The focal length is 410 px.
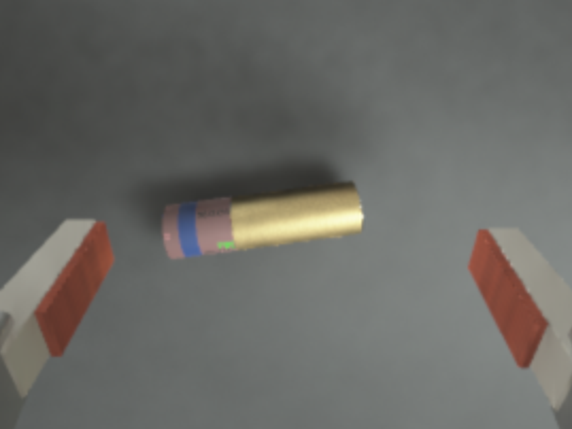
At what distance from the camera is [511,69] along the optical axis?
0.139 meters

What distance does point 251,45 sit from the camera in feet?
0.436

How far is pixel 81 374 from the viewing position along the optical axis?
17.2cm

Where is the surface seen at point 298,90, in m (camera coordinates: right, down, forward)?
(0.004, -0.045, 0.139)

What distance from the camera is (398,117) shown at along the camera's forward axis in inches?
5.64

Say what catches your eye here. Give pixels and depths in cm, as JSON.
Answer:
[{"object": "battery", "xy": [262, 219], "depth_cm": 13.5}]

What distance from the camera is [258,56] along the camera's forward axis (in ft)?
0.440

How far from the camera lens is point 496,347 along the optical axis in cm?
17.5

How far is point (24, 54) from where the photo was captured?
0.131 m

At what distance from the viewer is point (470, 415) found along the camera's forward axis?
0.185 meters
